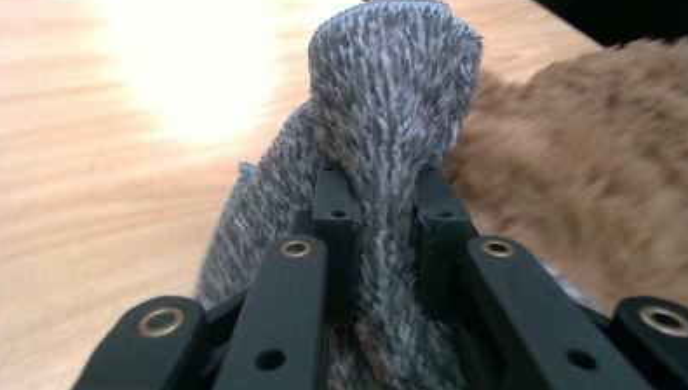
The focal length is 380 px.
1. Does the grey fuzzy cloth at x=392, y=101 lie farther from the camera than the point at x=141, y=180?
No
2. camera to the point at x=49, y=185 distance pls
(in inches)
7.9 inches
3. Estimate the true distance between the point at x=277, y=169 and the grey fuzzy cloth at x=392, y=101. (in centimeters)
4.7 centimeters
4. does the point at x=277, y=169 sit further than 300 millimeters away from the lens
No
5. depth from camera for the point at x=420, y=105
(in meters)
0.101 meters
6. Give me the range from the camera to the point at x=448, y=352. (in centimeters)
7.9 centimeters
